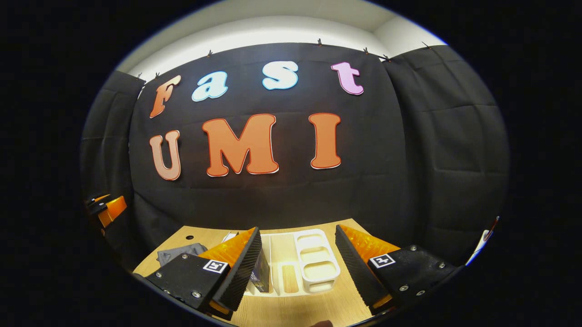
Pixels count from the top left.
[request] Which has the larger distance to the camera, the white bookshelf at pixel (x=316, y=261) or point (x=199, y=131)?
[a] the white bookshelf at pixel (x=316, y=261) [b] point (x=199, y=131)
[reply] [b] point (x=199, y=131)
